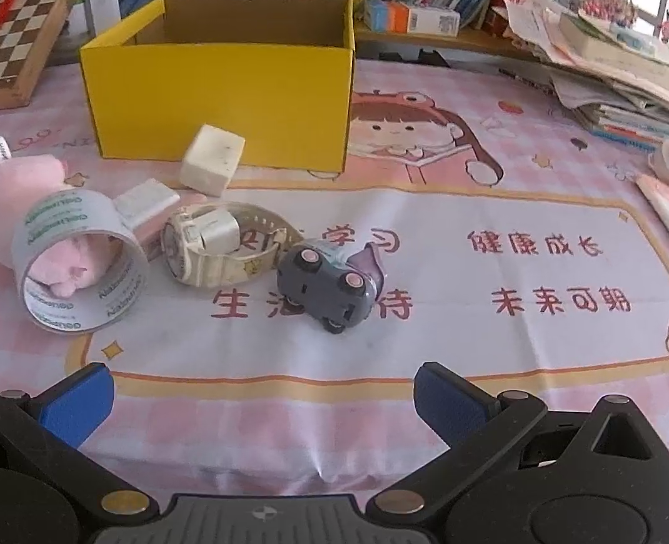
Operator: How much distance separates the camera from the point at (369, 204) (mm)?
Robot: roughly 387 millimeters
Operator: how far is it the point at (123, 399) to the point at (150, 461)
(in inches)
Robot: roughly 1.7 inches
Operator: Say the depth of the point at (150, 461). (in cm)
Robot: roughly 21.9 centimeters
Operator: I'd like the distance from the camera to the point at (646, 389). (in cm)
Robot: roughly 27.8 centimeters
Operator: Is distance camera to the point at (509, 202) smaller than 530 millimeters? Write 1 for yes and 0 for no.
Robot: 1
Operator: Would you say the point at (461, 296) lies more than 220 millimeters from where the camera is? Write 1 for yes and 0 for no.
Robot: 1
